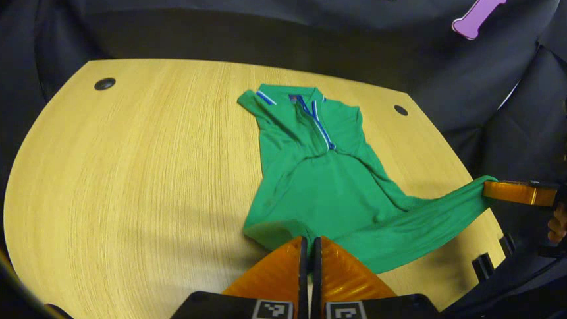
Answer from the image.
Question: How far is the point at 329,41 from me, looking through this camera? A rough figure will do.
Answer: About 45 cm.

Question: In this picture, how far from the camera is the point at 428,107? A rough figure will do.
Answer: About 60 cm.

Question: Is the point at 282,48 in front of the point at 346,278, as seen from the camera? Yes or no?
Answer: No.

